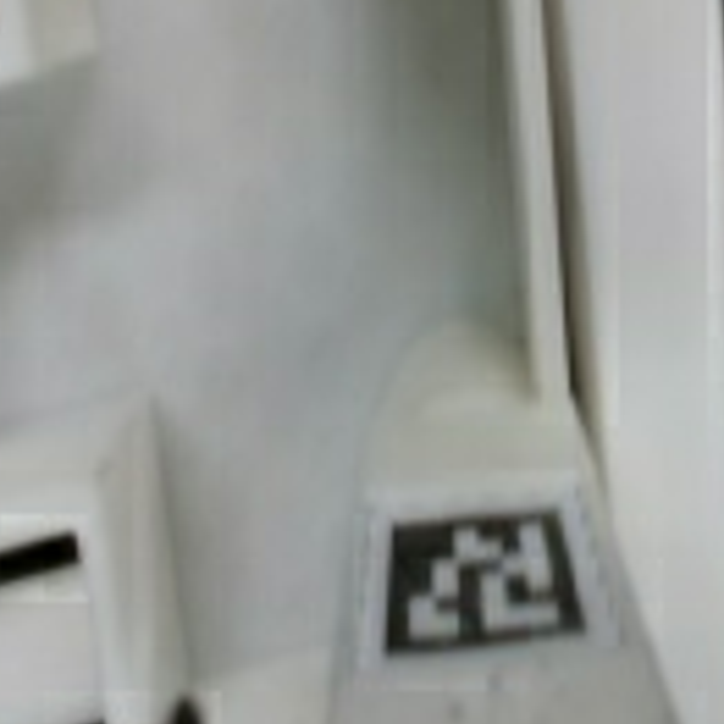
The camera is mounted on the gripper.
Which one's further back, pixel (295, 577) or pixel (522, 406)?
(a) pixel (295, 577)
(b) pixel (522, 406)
(a)
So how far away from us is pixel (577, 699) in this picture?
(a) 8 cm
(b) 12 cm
(a)
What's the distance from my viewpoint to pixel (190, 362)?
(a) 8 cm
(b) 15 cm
(b)
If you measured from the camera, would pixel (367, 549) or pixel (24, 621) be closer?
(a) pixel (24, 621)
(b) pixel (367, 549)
(b)
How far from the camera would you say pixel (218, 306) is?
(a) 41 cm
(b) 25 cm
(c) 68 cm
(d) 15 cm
(d)
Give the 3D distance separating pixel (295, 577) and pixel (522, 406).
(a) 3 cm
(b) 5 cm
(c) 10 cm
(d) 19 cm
(b)
